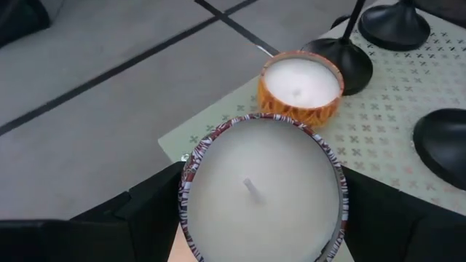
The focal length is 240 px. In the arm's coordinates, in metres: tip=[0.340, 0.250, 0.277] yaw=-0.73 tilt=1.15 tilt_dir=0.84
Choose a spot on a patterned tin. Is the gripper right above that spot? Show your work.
Patterned tin: at (263, 193)
Going straight down, the gripper lands at: (256, 174)
Gap right in the image: about 0.001 m
Gap up in the image: about -0.019 m
Image right, in the arm's axes = (cos(yaw), sin(yaw)) = (cos(-0.73), sin(-0.73)) = (0.745, -0.667)
Image up, in the arm's axes = (-sin(yaw), cos(yaw)) = (0.667, 0.745)
Move = gap right * image right + gap up * image up = 0.001 * (0.745, -0.667) + (-0.019) * (0.667, 0.745) = (-0.012, -0.015) m
Target = tip + move = (0.340, 0.250) + (-0.012, -0.015) = (0.328, 0.235) m
Length of the move = sqrt((-0.012)^2 + (-0.015)^2) = 0.019 m
Lined up (within 0.02 m)? 0.019 < 0.02, so yes
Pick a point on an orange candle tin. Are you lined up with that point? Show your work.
Orange candle tin: at (300, 86)
Going straight down, the gripper lands at: (256, 174)
Gap right in the image: about 0.039 m
Gap up in the image: about 0.085 m
Image right, in the arm's axes = (cos(yaw), sin(yaw)) = (cos(-0.73), sin(-0.73)) = (0.745, -0.667)
Image up, in the arm's axes = (-sin(yaw), cos(yaw)) = (0.667, 0.745)
Move = gap right * image right + gap up * image up = 0.039 * (0.745, -0.667) + 0.085 * (0.667, 0.745) = (0.086, 0.037) m
Target = tip + move = (0.340, 0.250) + (0.086, 0.037) = (0.426, 0.287) m
Length of the move = sqrt(0.086^2 + 0.037^2) = 0.094 m
Lined up (within 0.02 m)? 0.094 >= 0.02, so no
